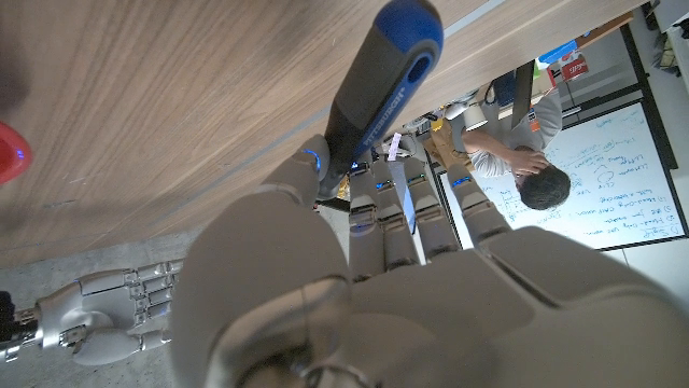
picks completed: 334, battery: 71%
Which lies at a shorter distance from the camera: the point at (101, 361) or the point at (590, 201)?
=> point at (101, 361)
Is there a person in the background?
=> Yes, a person with dark hair is in the background.
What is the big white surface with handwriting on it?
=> It is a whiteboard.
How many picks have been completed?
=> 334 picks
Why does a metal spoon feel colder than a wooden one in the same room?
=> Metal conducts heat away from your hand faster than wood does.
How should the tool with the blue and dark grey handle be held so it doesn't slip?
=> Wrap the fingers firmly around the thick handle and keep the grip steady.
